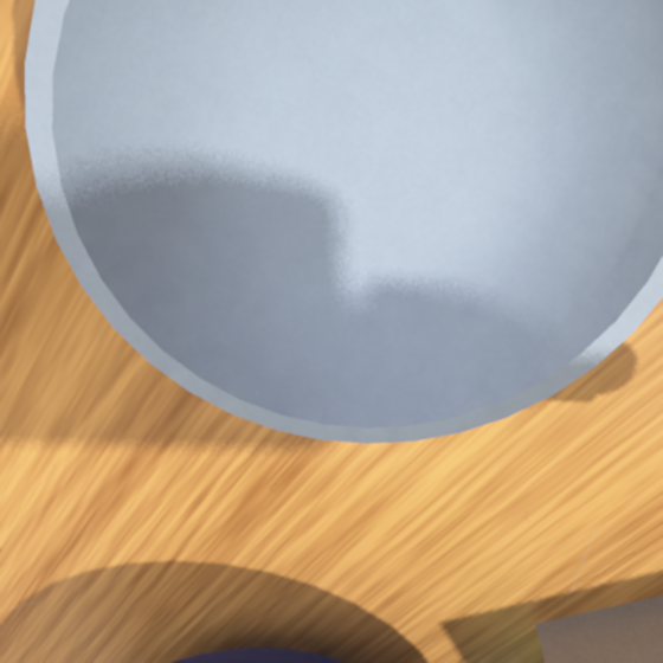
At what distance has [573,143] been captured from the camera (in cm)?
8.4

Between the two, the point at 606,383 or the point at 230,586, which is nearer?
the point at 606,383

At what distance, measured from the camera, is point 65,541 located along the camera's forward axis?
14.3cm

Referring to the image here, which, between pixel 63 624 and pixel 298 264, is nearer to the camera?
pixel 298 264

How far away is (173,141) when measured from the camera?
0.284ft

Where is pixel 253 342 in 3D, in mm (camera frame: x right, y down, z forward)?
(-12, 2, 95)

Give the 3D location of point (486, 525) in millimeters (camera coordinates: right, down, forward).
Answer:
(32, 40, 133)

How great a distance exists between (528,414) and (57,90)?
9.2 centimetres

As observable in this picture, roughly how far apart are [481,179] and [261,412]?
0.046 m

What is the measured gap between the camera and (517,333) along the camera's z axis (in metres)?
0.091

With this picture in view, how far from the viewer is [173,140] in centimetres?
8.6

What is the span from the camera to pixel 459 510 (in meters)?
0.131

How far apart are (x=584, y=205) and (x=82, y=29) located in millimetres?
65

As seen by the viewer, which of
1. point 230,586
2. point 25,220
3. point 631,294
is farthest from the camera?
point 230,586

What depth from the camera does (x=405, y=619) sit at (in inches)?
5.95

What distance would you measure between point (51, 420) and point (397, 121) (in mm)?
87

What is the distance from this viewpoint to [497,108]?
8.6 centimetres

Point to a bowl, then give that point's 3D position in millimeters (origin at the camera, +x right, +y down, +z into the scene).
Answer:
[356,197], at (4, -20, 93)
